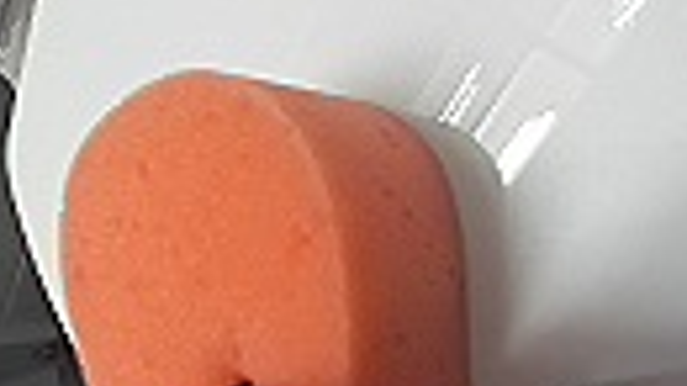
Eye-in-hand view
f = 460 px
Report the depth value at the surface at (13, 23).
0.400 meters
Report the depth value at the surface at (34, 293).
0.835 meters
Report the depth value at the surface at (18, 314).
0.837 meters
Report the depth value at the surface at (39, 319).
0.885 meters
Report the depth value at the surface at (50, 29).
0.297 meters
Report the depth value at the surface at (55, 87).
0.295 meters
